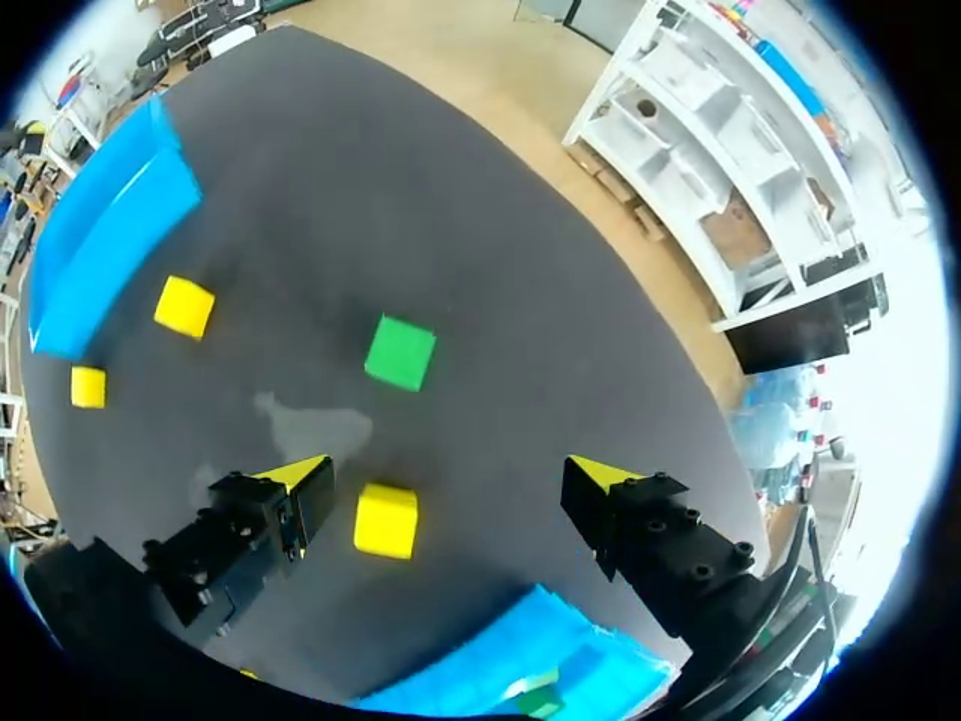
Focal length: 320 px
Would the gripper, opening to 2.6 inches, be wide enough for the green cube near (398, 359)?
Yes
As the camera sees it, how much left or right, up or down, and forward or back does the green cube near (398, 359) need to travel to get to the yellow cube near (385, 526)? Answer in inches.
0.3 inches to the left, then 3.3 inches down, then 0.7 inches back
